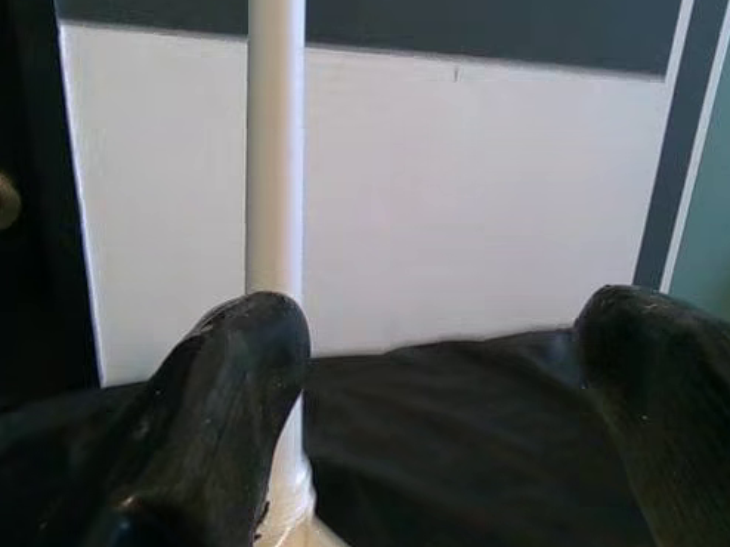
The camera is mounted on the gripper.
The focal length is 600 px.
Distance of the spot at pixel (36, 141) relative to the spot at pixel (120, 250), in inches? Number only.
4.5
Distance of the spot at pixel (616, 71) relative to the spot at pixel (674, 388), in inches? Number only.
34.7
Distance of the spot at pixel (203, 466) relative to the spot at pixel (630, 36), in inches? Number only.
36.8
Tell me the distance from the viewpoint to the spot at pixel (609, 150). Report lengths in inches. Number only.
33.4
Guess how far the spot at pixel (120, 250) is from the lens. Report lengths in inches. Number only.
22.5
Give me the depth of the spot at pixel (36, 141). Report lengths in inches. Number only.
21.4
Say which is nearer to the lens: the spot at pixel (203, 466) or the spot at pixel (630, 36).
spot at pixel (203, 466)
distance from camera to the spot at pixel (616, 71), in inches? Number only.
33.0
